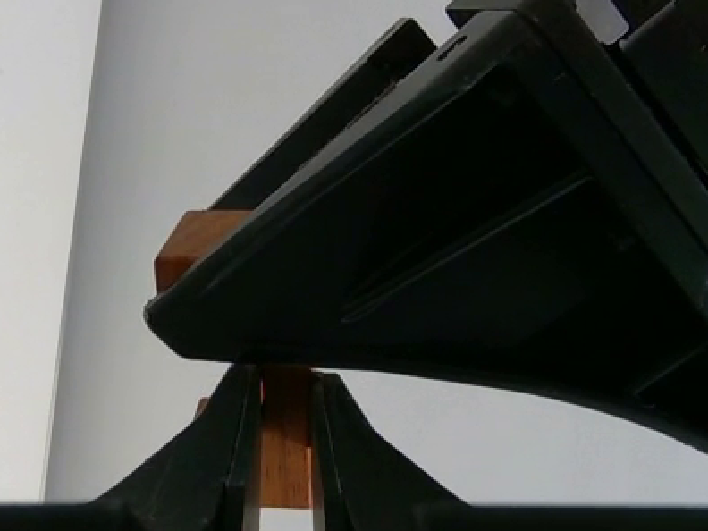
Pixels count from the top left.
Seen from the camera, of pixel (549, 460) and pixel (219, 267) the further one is pixel (549, 460).
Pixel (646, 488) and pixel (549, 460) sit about 9.8 cm from each other.
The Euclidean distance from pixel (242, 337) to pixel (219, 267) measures 1.4 cm.
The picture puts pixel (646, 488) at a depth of 71.7 cm.
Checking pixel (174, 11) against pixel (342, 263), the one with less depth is pixel (342, 263).
